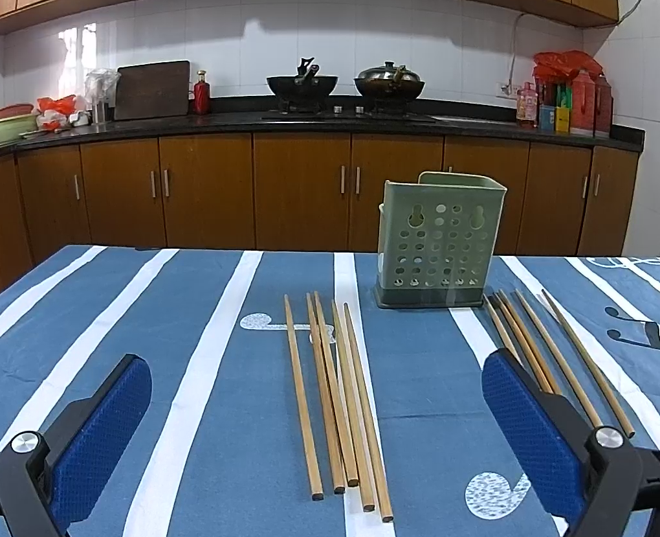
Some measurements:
Question: From where this photo was taken, how far away is the blue striped table at (x=189, y=532)?
Answer: about 0.185 m

Question: What's the 3D distance the green holder at (x=439, y=237) to the blue striped table at (x=189, y=532)?
Answer: about 0.355 m

Question: I need to know if the green holder at (x=439, y=237) is closer than 0.3 m to the camera.
Answer: no

Question: Along the viewing direction, how far away is pixel (x=327, y=442)?
Answer: about 0.264 m

Question: What distance separates pixel (x=59, y=85) from the camera?
Answer: about 1.734 m

